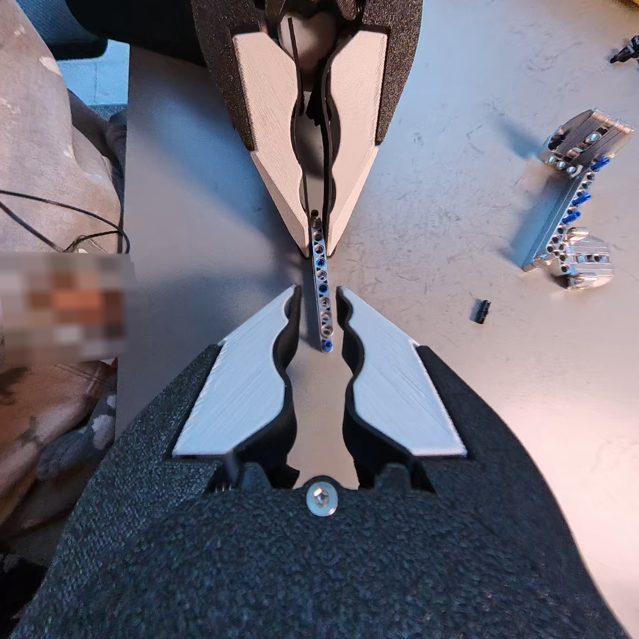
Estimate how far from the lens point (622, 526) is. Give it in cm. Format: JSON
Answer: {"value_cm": 16}
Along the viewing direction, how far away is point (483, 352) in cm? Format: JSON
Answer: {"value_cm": 18}
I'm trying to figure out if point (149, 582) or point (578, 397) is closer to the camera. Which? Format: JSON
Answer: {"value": "point (149, 582)"}
